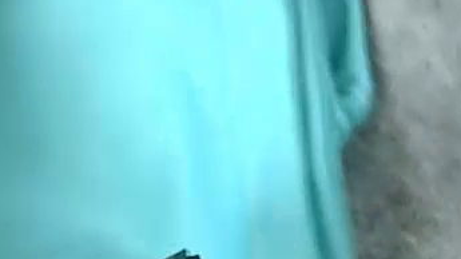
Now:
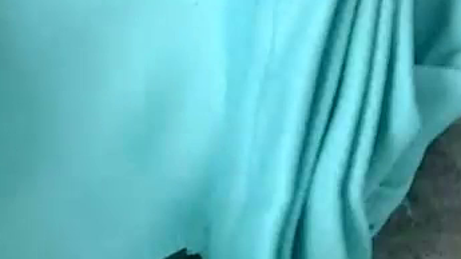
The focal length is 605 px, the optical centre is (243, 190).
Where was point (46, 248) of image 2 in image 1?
[32, 232]
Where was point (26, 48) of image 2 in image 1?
[31, 74]
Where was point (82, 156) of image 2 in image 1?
[68, 160]
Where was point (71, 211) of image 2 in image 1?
[56, 203]
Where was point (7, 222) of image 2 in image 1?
[2, 209]
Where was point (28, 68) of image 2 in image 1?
[31, 90]
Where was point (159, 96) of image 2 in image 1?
[132, 117]
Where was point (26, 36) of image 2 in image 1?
[31, 65]
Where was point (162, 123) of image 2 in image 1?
[133, 137]
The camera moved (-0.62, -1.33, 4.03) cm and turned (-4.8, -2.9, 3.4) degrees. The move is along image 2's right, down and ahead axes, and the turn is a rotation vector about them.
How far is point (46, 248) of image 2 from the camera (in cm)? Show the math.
Match in image 1: (32, 232)
Lens distortion: small
Without the rotation = (32, 232) rotated by (4.8, 2.9, -3.4) degrees = (68, 192)
Shift in y = 192 - 248 = -56 px
Pixels from centre = 192 - 190 = 2 px
Depth = (focal length * move down - pixels from centre * move ahead) / shift = (605 * (-1.33) - 2 * 4.03) / (-56) = (-804.65 - 8.06) / (-56) = -812.71 / (-56) = 14.5 cm
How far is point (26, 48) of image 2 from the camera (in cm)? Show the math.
Match in image 1: (31, 74)
Lens distortion: small
Without the rotation = (31, 74) rotated by (4.8, 2.9, -3.4) degrees = (53, 35)
Shift in x = 53 - 26 = 27 px
Pixels from centre = 53 - 243 = -190 px
Depth = (focal length * move right - pixels from centre * move ahead) / shift = (605 * (-0.62) - (-190) * 4.03) / 27 = (-375.1 - (-765.7)) / 27 = 390.6 / 27 = 14.5 cm
